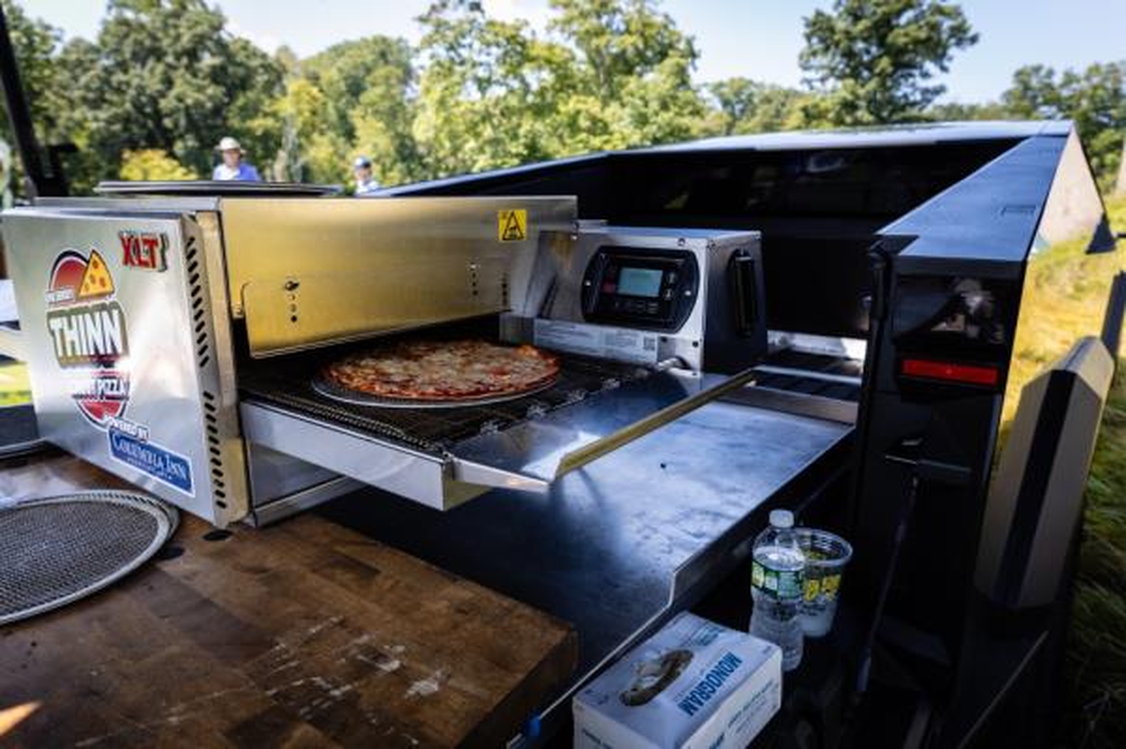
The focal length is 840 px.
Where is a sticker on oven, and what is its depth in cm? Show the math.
Location: (89, 335)
Opposite edges: (74, 250), (106, 427)
Span in pixels = √((106 − 74)² + (427 − 250)²) = 180 px
True span ≈ 24.0 cm
Distance = focal length × true span / span in pixels = 840 × 24.0 / 180 = 112.0 cm
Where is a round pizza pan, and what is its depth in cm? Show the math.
Location: (419, 402)
Opposite edges: (314, 389), (554, 383)
Span in pixels = √((554 − 314)² + (389 − 383)²) = 240 px
True span ≈ 30.8 cm
Distance = focal length × true span / span in pixels = 840 × 30.8 / 240 = 107.8 cm
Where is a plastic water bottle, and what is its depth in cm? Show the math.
Location: (777, 586)
Opposite edges: (776, 511), (783, 669)
Span in pixels = √((783 − 776)² + (669 − 511)²) = 158 px
True span ≈ 19.4 cm
Distance = focal length × true span / span in pixels = 840 × 19.4 / 158 = 103.1 cm
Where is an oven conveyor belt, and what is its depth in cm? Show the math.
Location: (430, 419)
Opposite edges: (243, 397), (648, 374)
Span in pixels = √((648 − 243)² + (397 − 374)²) = 406 px
True span ≈ 49.3 cm
Distance = focal length × true span / span in pixels = 840 × 49.3 / 406 = 102.0 cm
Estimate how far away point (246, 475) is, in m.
1.033
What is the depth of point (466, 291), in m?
1.343
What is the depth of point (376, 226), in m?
1.164
